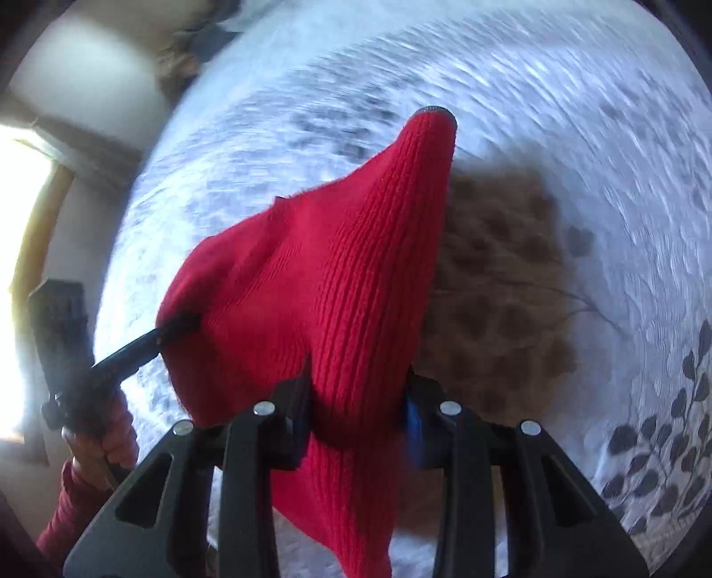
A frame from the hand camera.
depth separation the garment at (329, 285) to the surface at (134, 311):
33.5 centimetres
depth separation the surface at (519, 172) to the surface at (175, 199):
29.8 centimetres
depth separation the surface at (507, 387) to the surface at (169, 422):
16.3 centimetres
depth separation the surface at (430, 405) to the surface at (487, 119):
11.1 centimetres
